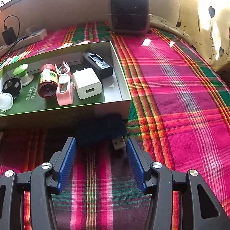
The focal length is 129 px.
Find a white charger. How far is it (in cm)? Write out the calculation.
Position in the image: (87, 87)
Edges: (75, 87), (98, 79)
Size in the image = sqrt((98 - 75)**2 + (87 - 79)**2) = 24 px
True size ~ 3.3 cm
Distance from the camera = focal length * true size / size in the image = 129 * 3.3 / 24 = 17.7 cm
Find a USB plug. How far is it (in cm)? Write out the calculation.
Position in the image: (101, 131)
Edges: (76, 129), (126, 132)
Size in the image = sqrt((126 - 76)**2 + (132 - 129)**2) = 50 px
True size ~ 5.3 cm
Distance from the camera = focal length * true size / size in the image = 129 * 5.3 / 50 = 13.7 cm
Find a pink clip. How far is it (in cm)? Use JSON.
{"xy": [64, 91], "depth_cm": 16.2}
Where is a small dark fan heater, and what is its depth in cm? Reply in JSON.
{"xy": [129, 12], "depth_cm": 26.5}
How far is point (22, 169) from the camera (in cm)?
12.2
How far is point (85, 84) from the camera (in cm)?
16.5
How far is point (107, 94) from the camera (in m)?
0.178
